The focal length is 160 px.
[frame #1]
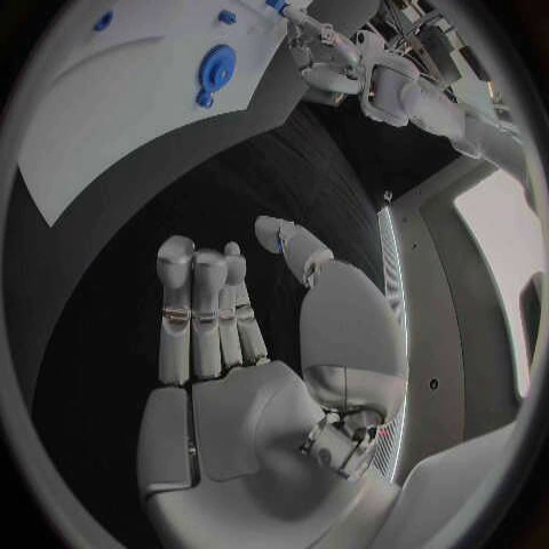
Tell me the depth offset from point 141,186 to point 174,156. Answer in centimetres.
3.1 centimetres
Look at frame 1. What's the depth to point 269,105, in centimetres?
37.8 centimetres
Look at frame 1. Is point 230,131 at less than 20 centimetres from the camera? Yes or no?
No
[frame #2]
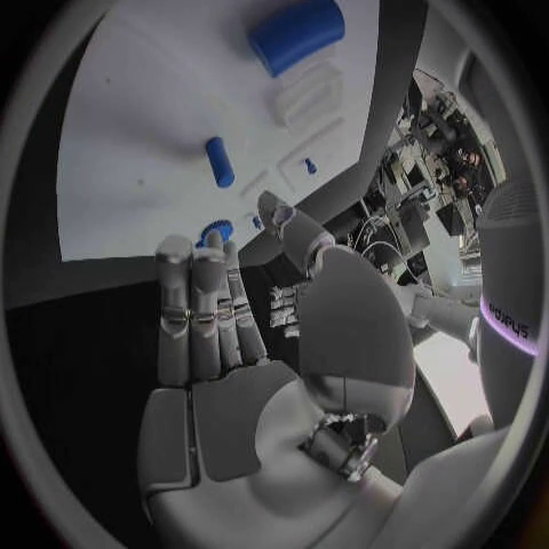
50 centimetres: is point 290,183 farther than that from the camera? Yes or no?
No
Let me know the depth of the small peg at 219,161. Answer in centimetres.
11.1 centimetres
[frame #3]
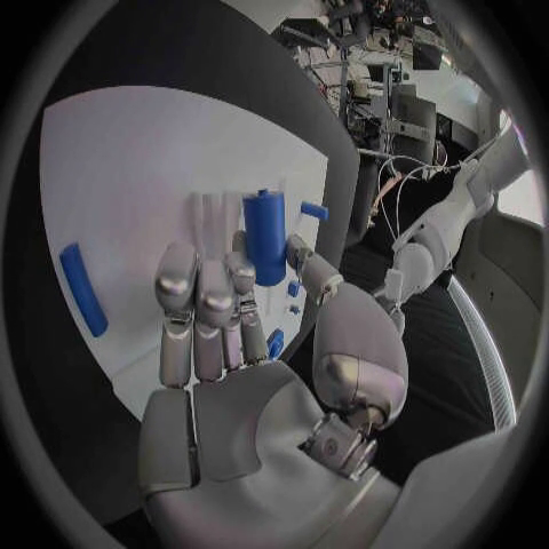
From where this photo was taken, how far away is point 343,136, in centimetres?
31.0 centimetres
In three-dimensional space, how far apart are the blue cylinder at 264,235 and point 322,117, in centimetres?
24.5 centimetres
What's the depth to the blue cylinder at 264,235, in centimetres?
11.4 centimetres
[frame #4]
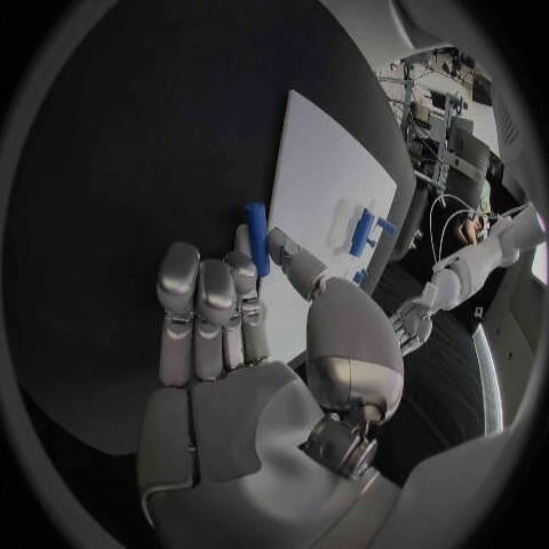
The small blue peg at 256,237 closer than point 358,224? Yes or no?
Yes
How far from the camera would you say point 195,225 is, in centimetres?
10.8 centimetres
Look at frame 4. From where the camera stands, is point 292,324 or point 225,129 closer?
Point 225,129
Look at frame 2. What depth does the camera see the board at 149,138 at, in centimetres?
8.1 centimetres
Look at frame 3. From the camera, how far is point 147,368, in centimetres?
11.1 centimetres
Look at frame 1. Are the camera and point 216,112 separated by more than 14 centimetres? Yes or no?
Yes
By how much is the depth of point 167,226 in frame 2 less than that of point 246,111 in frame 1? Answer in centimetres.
12.4 centimetres
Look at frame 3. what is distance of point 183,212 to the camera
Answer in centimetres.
10.6 centimetres
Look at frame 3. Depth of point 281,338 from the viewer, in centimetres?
31.6 centimetres
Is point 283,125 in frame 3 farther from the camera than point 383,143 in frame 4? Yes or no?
No
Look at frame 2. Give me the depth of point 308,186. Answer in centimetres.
30.5 centimetres
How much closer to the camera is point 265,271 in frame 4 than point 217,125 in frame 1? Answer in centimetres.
12.9 centimetres
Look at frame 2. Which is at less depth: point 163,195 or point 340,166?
Point 163,195
